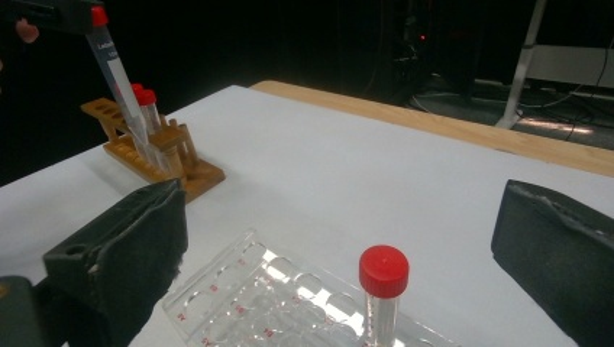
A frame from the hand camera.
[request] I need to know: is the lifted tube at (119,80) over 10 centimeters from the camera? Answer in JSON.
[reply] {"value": true}
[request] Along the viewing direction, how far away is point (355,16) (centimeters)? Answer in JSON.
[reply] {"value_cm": 152.5}
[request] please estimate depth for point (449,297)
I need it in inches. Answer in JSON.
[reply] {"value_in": 9.8}
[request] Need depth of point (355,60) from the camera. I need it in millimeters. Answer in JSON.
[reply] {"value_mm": 1647}
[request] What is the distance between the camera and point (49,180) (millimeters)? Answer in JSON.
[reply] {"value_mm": 464}
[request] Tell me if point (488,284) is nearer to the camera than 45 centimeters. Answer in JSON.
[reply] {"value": true}
